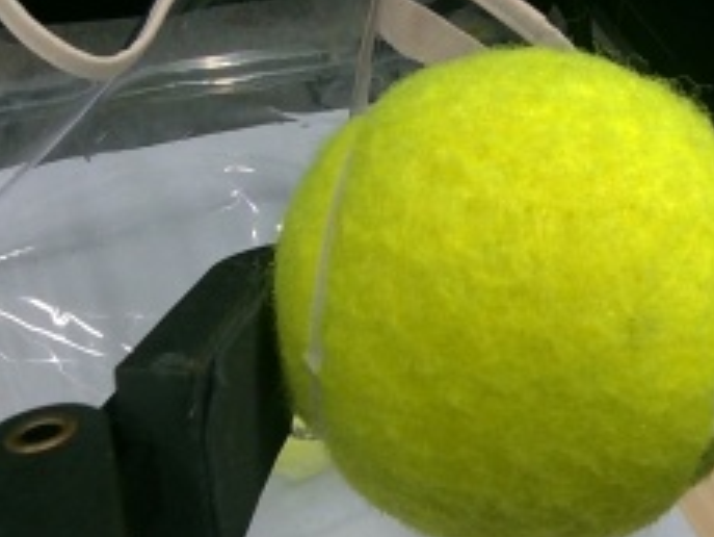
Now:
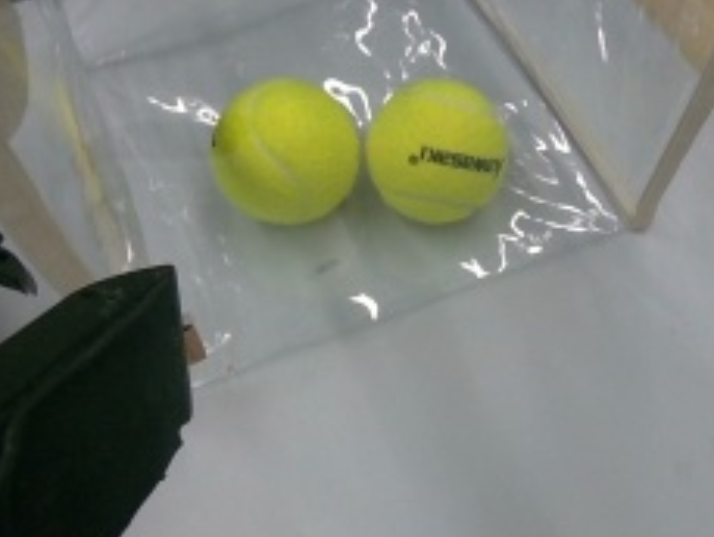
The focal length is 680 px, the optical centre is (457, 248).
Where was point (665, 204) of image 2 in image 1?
hidden
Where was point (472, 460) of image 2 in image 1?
out of view
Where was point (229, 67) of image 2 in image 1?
[104, 277]
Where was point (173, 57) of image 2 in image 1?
[44, 264]
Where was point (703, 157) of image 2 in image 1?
hidden
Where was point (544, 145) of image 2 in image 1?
hidden
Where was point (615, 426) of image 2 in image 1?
out of view
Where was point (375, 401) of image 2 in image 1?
out of view
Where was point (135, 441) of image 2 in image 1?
on the gripper
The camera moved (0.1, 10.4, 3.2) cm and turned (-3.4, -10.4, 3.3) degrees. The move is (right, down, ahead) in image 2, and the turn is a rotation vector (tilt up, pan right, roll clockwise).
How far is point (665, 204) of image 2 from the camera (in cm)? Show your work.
In image 1: hidden, so can't triangulate
Depth by eye ≈ 36.0 cm
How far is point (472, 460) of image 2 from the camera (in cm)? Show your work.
In image 1: out of view, so can't triangulate
Depth by eye ≈ 28.5 cm
